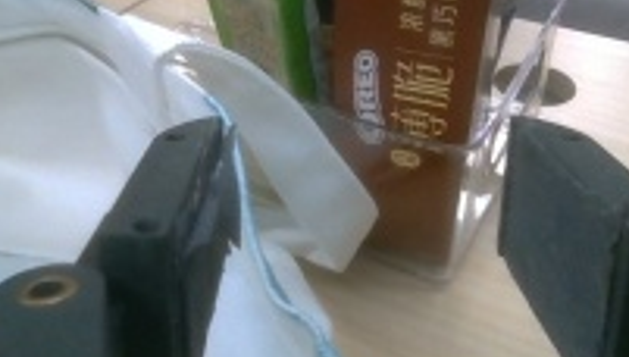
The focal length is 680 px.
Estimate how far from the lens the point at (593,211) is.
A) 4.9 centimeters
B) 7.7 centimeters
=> B
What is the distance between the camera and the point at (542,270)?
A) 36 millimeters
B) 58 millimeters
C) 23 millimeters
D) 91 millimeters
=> D
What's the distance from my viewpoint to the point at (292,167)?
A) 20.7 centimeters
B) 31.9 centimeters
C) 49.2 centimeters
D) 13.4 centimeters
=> A
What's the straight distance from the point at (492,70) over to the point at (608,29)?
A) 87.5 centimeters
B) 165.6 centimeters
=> B
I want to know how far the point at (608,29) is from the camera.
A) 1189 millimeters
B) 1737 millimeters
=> B
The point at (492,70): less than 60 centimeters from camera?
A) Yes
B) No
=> A
